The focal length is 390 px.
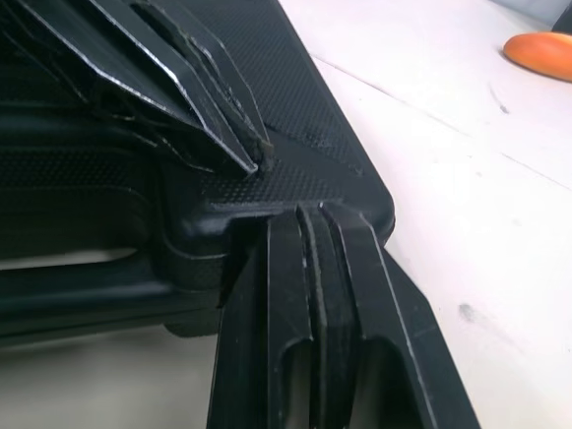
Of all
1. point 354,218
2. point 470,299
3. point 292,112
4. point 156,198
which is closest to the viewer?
point 354,218

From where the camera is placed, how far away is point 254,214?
0.309ft

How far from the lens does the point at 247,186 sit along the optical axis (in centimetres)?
9.9

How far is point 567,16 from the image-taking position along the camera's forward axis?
0.449m

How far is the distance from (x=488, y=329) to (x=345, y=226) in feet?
0.410

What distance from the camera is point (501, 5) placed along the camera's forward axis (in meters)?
0.533

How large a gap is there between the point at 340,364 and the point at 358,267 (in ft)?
0.053

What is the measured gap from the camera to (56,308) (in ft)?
0.312

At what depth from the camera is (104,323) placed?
100mm

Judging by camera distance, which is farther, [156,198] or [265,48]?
[265,48]

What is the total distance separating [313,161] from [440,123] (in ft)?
0.626

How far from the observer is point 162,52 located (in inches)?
3.32

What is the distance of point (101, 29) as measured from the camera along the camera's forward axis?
0.082m

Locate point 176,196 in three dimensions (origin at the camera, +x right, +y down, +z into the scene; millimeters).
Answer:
(-27, -4, 94)

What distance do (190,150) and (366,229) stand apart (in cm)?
4.8

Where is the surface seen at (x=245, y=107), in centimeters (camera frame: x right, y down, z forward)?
(-1.1, -2.9, 10.3)

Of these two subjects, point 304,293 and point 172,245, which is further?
point 172,245

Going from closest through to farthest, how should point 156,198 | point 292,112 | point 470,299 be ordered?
point 156,198 < point 292,112 < point 470,299

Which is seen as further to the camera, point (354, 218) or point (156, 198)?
point (156, 198)

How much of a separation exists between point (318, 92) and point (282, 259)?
9.4 centimetres

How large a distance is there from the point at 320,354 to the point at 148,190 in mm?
72

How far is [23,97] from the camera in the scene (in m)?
0.101

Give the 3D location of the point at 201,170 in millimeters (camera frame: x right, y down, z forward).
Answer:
(-22, -11, 98)
